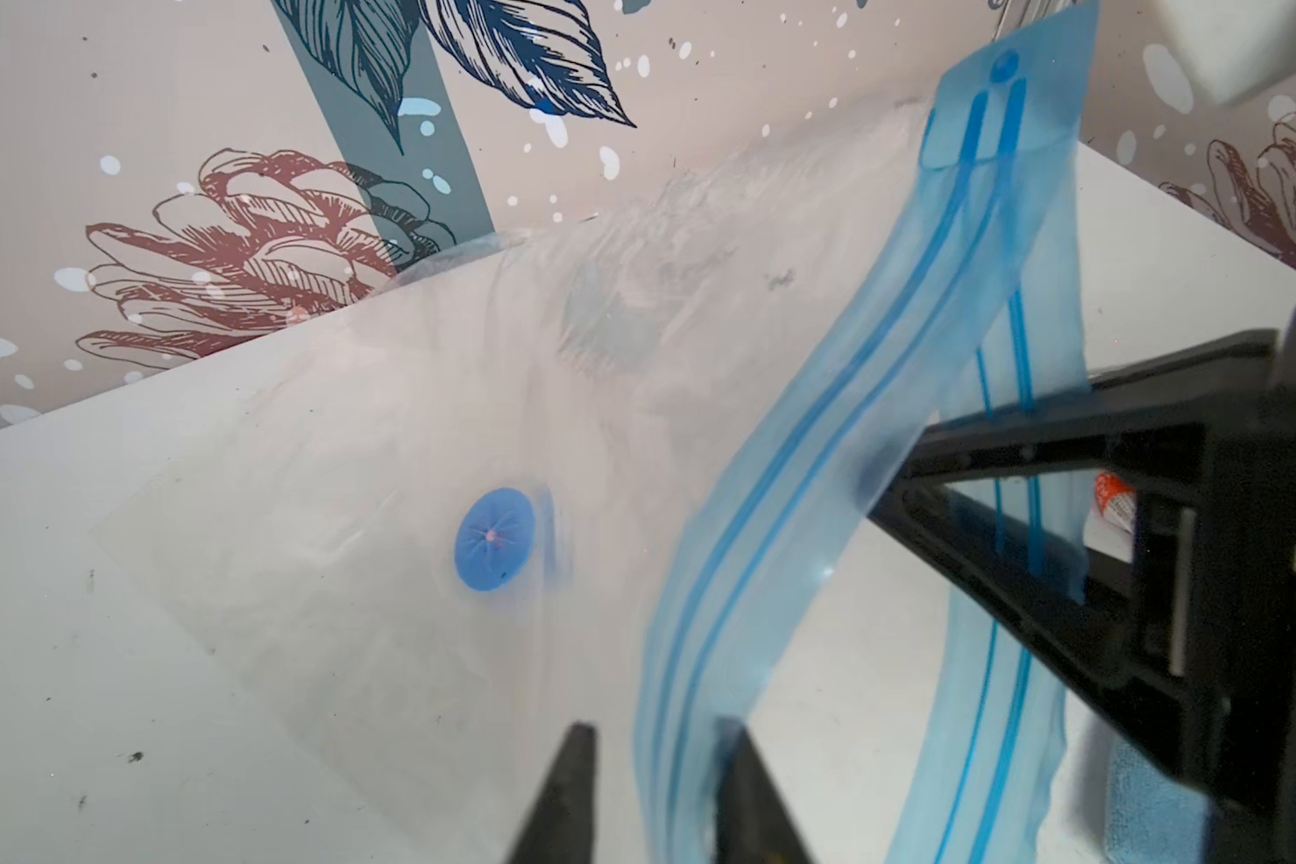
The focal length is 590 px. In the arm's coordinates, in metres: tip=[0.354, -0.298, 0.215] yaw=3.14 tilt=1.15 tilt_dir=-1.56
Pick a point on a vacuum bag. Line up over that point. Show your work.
Vacuum bag: pixel (360, 491)
Going straight down, the gripper lands at: (666, 859)
Gap right in the image ≈ -0.186 m
Gap up in the image ≈ 0.176 m
Image right, in the arm's axes = (cos(yaw), sin(yaw)) = (cos(3.14), sin(3.14)) = (-1.000, 0.002)
Image up, in the arm's axes = (-sin(yaw), cos(yaw)) = (-0.002, -1.000)
Move = gap right · image right + gap up · image up = -0.186 · (-1.000, 0.002) + 0.176 · (-0.002, -1.000) = (0.186, -0.176) m
New position = tip + move = (0.354, -0.298) + (0.186, -0.176) = (0.540, -0.474) m
Distance to move = √(0.186² + (-0.176)²) = 0.256 m
Lined up to begin with (within 0.02 m)? 0.256 ≥ 0.02, so no
